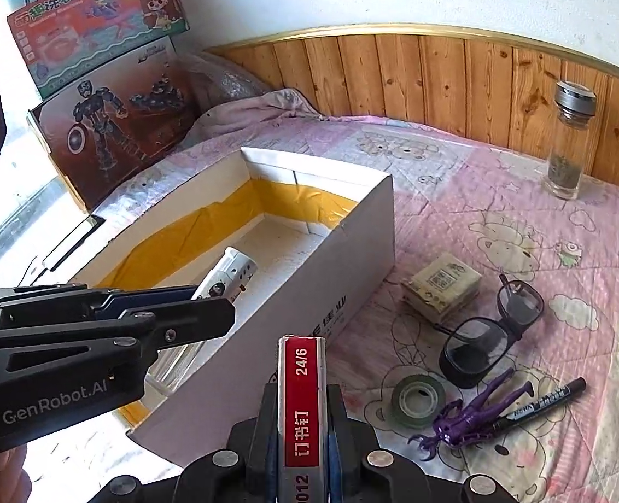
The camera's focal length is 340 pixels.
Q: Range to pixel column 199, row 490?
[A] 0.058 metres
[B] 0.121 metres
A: A
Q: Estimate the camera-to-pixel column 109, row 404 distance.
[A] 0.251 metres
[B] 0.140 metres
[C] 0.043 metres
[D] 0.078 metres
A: D
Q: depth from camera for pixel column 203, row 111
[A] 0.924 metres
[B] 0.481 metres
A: A
